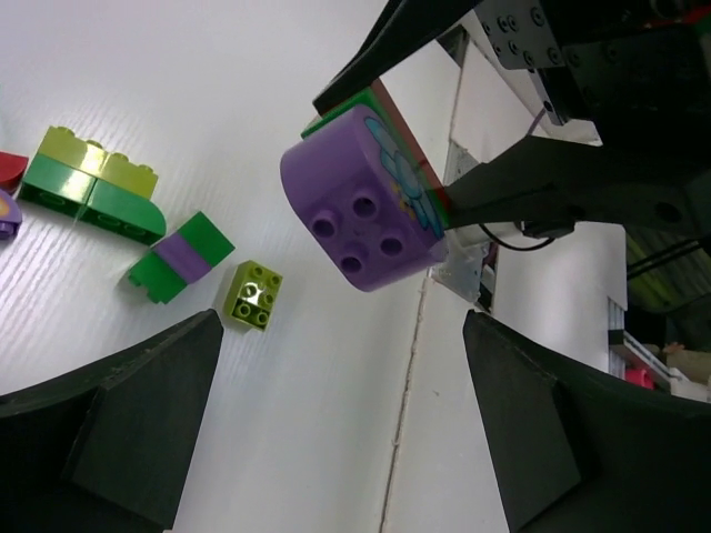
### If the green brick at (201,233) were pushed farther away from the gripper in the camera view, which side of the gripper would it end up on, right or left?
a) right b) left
b) left

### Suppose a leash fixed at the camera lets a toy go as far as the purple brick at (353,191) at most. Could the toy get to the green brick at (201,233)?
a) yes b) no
b) no

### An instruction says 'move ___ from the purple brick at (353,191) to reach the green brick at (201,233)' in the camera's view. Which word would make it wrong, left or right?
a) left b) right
b) right

